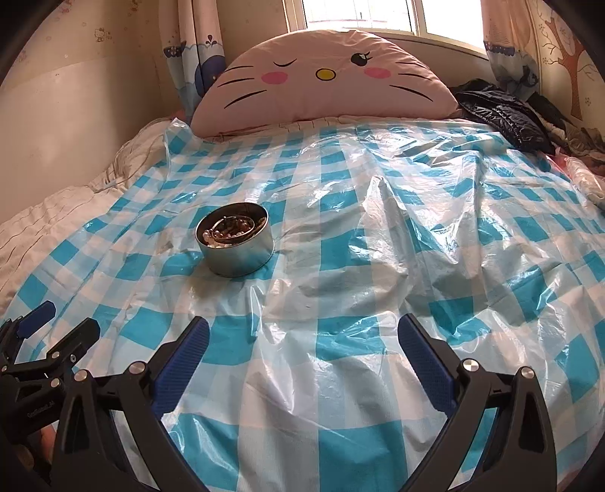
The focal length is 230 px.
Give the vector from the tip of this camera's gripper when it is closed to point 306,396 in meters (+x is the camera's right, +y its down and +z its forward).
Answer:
(0.001, 0.062, 0.011)

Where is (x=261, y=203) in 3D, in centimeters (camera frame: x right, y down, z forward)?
(-7.3, -8.6, 38.5)

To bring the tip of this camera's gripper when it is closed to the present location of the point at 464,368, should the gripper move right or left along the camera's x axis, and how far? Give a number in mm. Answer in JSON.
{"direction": "right", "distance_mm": 55}

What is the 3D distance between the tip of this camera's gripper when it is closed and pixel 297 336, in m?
0.08

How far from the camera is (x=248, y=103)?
742 millimetres

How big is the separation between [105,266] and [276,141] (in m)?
0.64

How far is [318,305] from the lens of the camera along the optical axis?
0.22 meters

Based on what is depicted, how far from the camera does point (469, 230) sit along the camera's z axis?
0.736ft

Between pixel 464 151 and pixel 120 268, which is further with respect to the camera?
pixel 464 151

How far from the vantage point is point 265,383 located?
0.503ft

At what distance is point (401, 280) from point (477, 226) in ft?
0.41

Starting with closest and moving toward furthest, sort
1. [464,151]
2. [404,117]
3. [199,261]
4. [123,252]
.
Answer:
[199,261] → [123,252] → [464,151] → [404,117]

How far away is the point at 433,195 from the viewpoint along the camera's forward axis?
318 millimetres

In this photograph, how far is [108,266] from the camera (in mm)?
296

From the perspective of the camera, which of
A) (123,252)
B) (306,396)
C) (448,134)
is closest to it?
(306,396)

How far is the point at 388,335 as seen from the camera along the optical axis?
0.606 ft

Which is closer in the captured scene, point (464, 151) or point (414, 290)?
point (414, 290)

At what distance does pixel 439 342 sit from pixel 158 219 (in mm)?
480

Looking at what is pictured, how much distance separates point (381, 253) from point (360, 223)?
0.05 m

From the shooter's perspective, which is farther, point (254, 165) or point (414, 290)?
point (254, 165)

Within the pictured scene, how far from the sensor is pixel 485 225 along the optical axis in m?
0.23

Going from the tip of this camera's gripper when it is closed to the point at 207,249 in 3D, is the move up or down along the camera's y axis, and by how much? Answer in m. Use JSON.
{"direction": "up", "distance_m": 0.042}

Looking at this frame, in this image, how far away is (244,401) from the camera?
0.14 m

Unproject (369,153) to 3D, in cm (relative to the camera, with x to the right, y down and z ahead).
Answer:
(14.6, -22.5, 47.1)

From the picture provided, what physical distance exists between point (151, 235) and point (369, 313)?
15.07 inches

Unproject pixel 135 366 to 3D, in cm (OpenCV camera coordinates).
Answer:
(-6.3, 4.2, 6.2)
